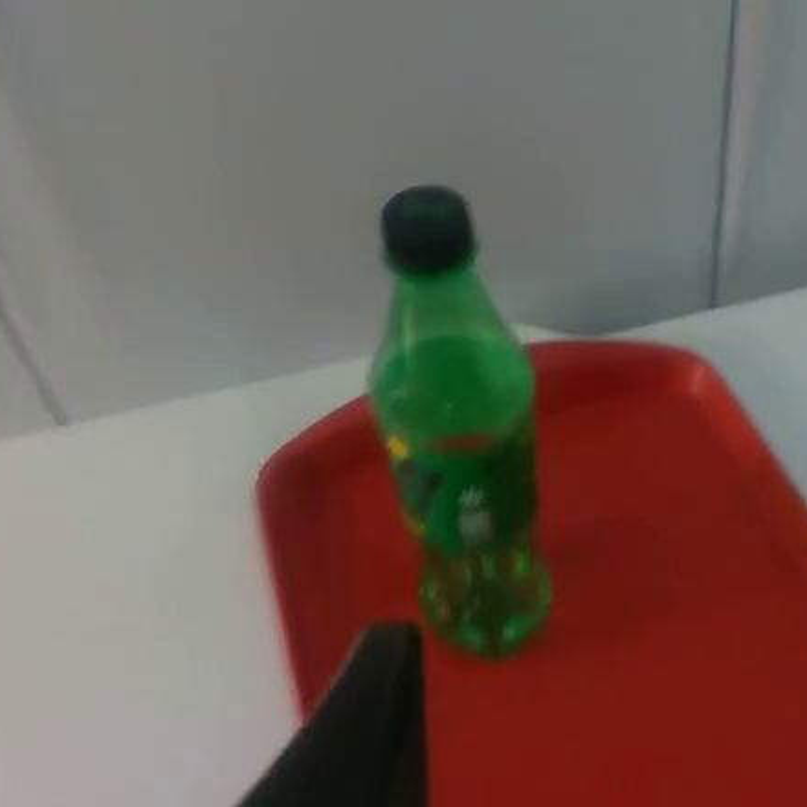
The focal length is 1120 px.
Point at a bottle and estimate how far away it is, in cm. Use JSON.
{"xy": [453, 371], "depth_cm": 38.2}
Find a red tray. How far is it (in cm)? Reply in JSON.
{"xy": [714, 664], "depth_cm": 49.7}
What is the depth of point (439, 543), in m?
0.439
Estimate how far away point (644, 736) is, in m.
0.477
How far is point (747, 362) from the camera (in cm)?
62.6
